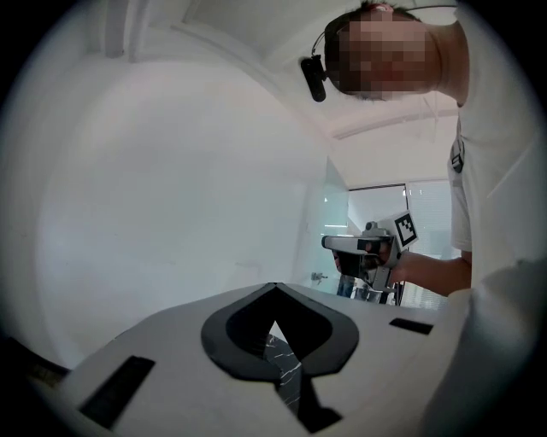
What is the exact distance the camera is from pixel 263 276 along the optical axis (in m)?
0.858

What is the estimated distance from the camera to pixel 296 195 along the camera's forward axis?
1.084 metres

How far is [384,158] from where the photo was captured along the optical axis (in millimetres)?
1452

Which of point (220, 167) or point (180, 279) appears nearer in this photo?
point (180, 279)

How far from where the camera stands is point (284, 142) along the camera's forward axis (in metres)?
1.016

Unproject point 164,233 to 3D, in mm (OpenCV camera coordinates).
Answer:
(-505, 70, 489)

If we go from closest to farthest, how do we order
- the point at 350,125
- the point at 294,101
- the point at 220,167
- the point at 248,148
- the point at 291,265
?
the point at 220,167 → the point at 248,148 → the point at 291,265 → the point at 294,101 → the point at 350,125

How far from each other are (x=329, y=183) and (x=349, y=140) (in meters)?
1.150

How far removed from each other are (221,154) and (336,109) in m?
2.055

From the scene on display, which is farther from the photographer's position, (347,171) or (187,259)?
(347,171)

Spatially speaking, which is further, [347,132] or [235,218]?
[347,132]

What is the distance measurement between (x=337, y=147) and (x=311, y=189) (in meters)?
1.417

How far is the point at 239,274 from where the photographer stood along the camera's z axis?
50.3cm

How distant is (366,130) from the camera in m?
1.574

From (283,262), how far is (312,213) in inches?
21.81

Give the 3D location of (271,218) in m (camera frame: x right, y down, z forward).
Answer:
(-0.019, 0.004, 0.914)

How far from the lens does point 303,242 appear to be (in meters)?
1.140

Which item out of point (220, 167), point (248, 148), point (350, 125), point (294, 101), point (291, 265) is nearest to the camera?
point (220, 167)

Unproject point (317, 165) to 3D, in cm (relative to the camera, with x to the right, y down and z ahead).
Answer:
(48.0, -59.1, 132.8)

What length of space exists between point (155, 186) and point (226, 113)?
2.039 ft

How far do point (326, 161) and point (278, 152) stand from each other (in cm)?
79.6

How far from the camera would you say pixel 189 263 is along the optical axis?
0.558 m

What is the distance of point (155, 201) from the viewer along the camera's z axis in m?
0.460
